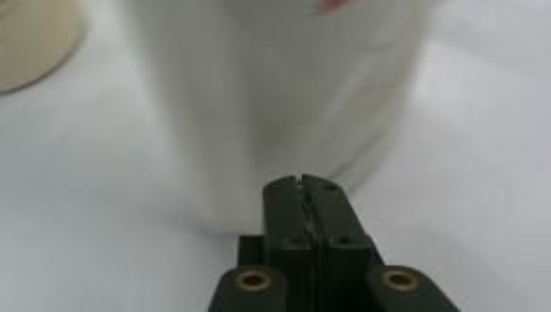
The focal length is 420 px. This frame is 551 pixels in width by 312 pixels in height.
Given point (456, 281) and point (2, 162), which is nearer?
point (456, 281)

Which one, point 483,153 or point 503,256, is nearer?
point 503,256

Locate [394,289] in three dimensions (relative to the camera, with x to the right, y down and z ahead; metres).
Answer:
(0.019, 0.022, 0.068)

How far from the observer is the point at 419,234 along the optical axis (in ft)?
0.474

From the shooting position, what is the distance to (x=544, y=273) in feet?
0.441

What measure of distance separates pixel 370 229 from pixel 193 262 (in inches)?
2.46

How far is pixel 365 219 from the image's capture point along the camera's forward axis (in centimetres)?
14.9

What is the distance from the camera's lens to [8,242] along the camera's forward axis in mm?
153

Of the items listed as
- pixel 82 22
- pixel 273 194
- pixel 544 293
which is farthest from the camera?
pixel 82 22

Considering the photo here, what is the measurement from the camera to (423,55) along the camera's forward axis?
0.191 meters

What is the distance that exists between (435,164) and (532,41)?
8.1 centimetres

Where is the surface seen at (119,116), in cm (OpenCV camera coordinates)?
(-6.8, -1.7, 18.4)

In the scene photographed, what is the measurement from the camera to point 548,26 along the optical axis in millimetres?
196

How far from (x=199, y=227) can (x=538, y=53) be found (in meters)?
0.160

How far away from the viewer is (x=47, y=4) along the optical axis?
0.615ft

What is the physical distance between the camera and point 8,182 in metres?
0.168
